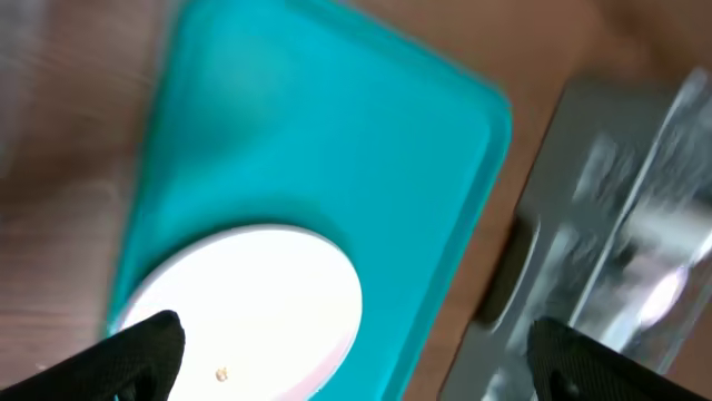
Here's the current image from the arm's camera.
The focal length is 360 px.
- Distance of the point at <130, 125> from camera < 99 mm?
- nope
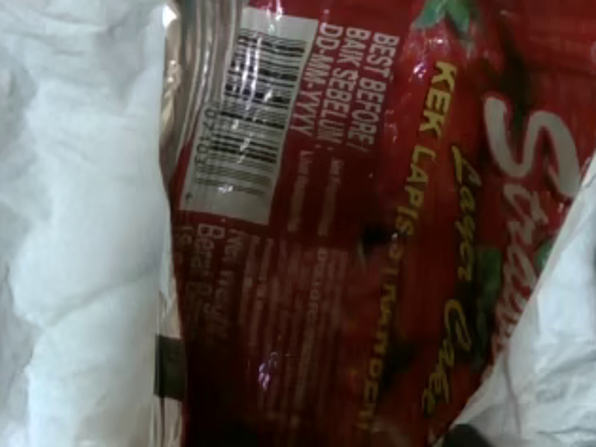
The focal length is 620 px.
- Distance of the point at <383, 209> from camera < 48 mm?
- nope
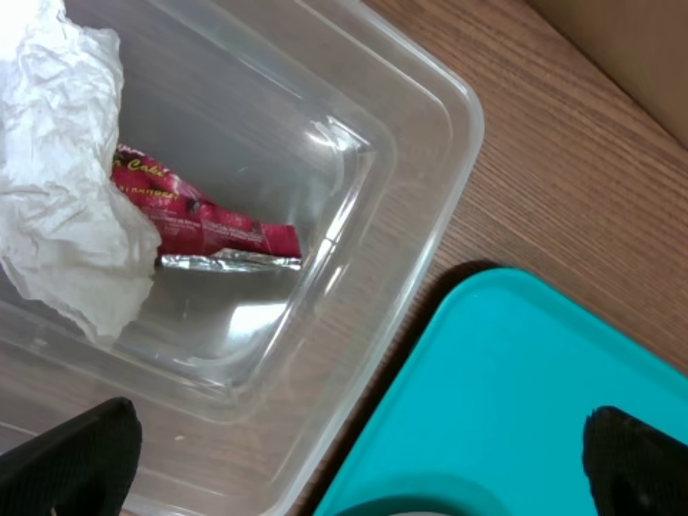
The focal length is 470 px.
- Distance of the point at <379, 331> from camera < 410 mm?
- yep
